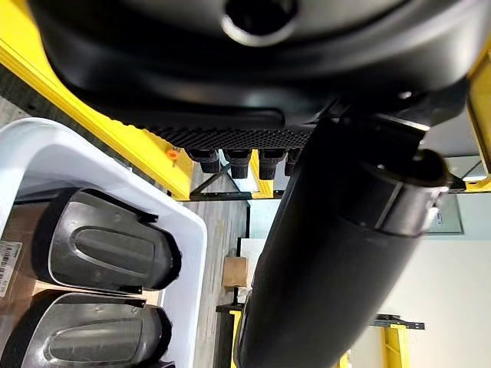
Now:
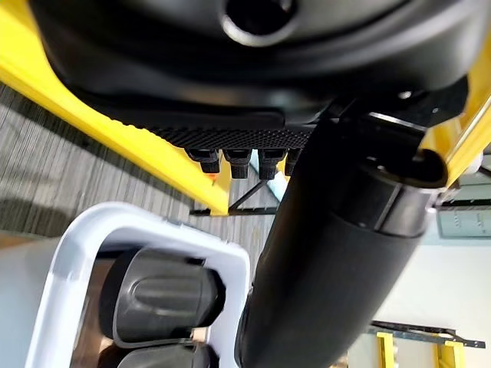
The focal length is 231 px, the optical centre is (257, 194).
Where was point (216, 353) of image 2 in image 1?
[169, 321]
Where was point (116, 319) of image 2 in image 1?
[52, 259]
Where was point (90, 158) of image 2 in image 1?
hidden
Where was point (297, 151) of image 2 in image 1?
on the gripper
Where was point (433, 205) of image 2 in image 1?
on the gripper
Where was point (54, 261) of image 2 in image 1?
out of view
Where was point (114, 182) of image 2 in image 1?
hidden
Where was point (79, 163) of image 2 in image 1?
hidden
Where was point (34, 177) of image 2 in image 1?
out of view
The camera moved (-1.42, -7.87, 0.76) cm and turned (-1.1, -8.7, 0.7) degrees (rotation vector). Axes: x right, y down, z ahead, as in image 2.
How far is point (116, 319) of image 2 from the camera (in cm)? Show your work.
In image 1: (52, 259)
Lens distortion: small
With the camera's turn undone = (52, 259) rotated by (1.1, 8.7, -0.7) degrees = (109, 249)
Parallax in y = 249 - 319 = -70 px
Pixels from centre = 249 - 194 = 55 px
Depth = (focal length · move down - pixels from centre · move ahead) / parallax = (231 · (-7.87) - 55 · 0.76) / (-70) = (-1817.97 - 41.8) / (-70) = -1859.77 / (-70) = 26.6 cm
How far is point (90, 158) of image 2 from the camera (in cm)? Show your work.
In image 1: hidden, so can't triangulate
Estimated depth ≈ 66.9 cm
